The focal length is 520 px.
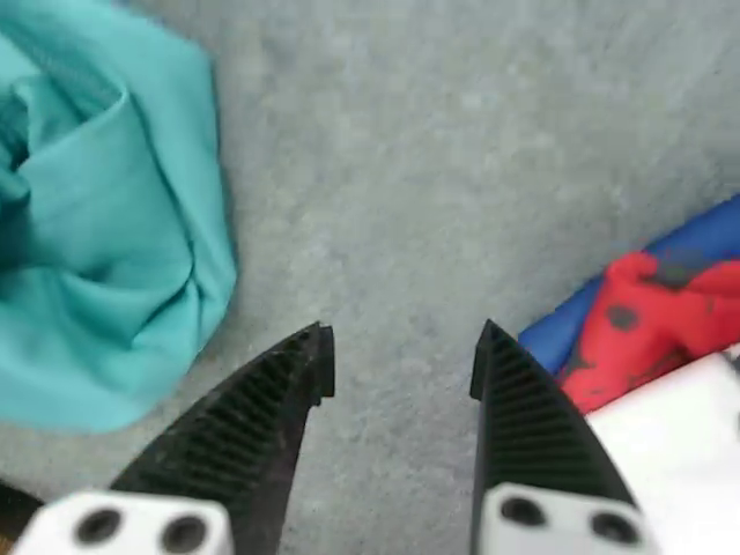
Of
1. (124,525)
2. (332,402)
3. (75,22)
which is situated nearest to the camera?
(124,525)

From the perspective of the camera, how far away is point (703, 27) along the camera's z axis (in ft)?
0.56

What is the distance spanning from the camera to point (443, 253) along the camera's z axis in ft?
0.68

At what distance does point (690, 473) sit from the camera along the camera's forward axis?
17.6cm

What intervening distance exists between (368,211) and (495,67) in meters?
0.07

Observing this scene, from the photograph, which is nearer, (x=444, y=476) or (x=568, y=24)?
(x=568, y=24)

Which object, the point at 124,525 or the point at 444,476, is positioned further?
the point at 444,476

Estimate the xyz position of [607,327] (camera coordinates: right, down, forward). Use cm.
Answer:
(8.3, 1.9, 17.9)

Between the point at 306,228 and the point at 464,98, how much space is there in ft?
0.24

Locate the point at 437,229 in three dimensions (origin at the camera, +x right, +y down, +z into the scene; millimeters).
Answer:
(29, -17, 204)

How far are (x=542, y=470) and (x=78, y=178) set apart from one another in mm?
160

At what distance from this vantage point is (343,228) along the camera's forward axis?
20.4 centimetres

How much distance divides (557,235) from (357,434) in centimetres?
12.8

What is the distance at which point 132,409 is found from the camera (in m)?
0.19

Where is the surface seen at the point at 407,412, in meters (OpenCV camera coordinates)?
(0.020, 0.064, 0.242)

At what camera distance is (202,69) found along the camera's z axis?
0.582 ft

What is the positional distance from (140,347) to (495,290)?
13.9 cm

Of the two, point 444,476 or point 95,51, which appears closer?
point 95,51

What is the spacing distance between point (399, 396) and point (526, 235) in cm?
9.1

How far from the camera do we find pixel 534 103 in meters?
0.18

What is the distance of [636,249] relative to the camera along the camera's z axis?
205 millimetres

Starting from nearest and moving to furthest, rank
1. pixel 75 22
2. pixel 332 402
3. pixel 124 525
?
pixel 124 525, pixel 75 22, pixel 332 402

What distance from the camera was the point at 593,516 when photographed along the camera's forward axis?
0.07m
